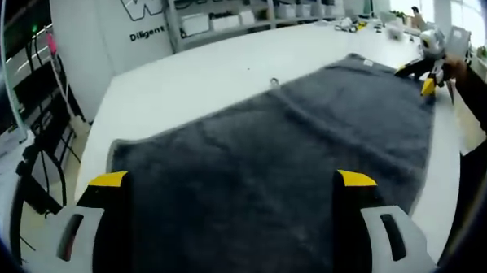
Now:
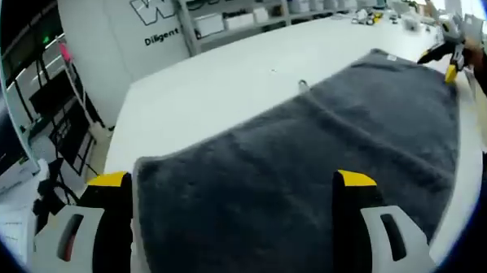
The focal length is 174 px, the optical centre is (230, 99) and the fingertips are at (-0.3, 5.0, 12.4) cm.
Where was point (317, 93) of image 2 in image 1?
[287, 90]
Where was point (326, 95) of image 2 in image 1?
[296, 92]
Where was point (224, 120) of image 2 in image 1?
[196, 111]
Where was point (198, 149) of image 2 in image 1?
[169, 134]
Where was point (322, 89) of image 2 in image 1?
[292, 87]
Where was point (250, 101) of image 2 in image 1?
[223, 94]
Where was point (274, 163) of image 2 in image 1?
[238, 149]
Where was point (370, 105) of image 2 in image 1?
[340, 103]
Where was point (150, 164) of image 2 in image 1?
[124, 146]
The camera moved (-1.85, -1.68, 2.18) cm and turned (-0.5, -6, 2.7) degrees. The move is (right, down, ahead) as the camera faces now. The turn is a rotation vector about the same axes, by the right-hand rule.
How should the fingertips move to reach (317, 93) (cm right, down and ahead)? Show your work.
Same point in image 1: (287, 90)
Lens distortion: too large to triangulate
Depth ≈ 29.5 cm
Right of the camera ≈ 16.3 cm
Down from the camera ≈ -1.0 cm
Offset = (right, down, depth) − fingertips = (16.3, -1.0, 29.5) − (-0.3, 5.0, 12.4) = (16.6, -6.0, 17.1) cm
Is that point where the fingertips would close? no
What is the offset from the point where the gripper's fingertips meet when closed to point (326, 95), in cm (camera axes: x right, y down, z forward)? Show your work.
Same point in image 1: (296, 92)
Lens distortion: too large to triangulate
Depth ≈ 28.0 cm
Right of the camera ≈ 17.6 cm
Down from the camera ≈ -0.6 cm
Offset = (right, down, depth) − fingertips = (17.6, -0.6, 28.0) − (-0.3, 5.0, 12.4) = (17.9, -5.6, 15.6) cm
Is that point where the fingertips would close? no
